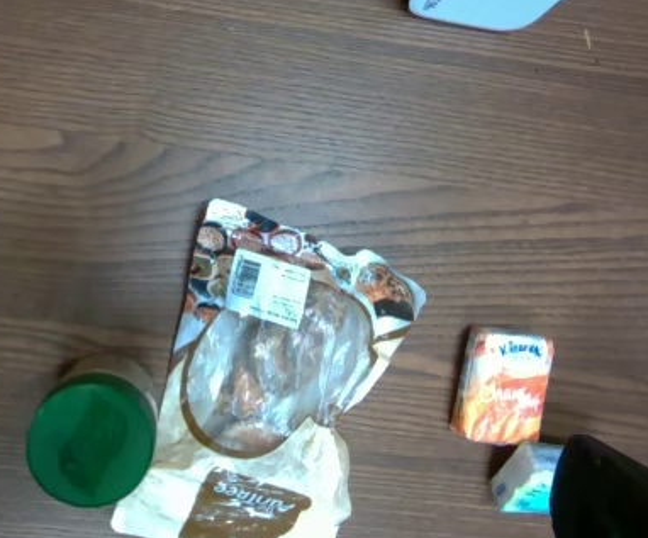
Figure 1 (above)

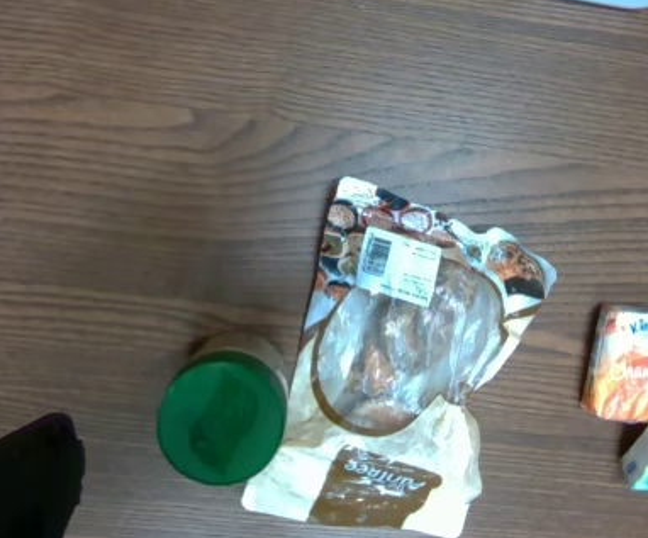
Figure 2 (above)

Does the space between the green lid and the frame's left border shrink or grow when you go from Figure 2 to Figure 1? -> Shrink.
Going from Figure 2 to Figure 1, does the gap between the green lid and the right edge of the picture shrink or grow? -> Grow.
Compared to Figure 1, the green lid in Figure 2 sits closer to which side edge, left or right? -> Right.
